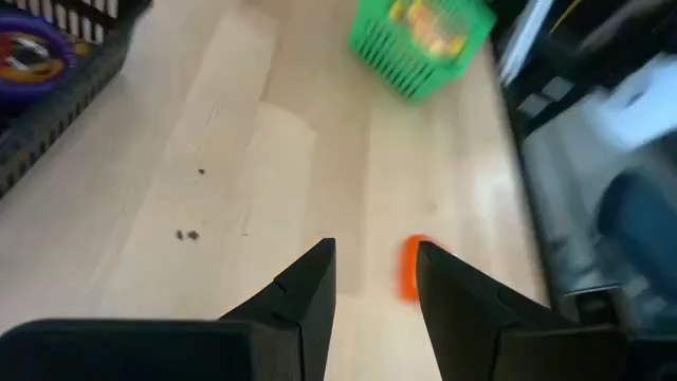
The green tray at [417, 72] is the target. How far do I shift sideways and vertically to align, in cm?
Right by 6.0cm, then up by 5.3cm.

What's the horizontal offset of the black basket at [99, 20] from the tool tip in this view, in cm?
Left by 15.8cm.

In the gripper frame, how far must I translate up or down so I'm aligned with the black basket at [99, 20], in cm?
Up by 8.4cm.

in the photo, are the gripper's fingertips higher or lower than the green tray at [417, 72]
Lower.

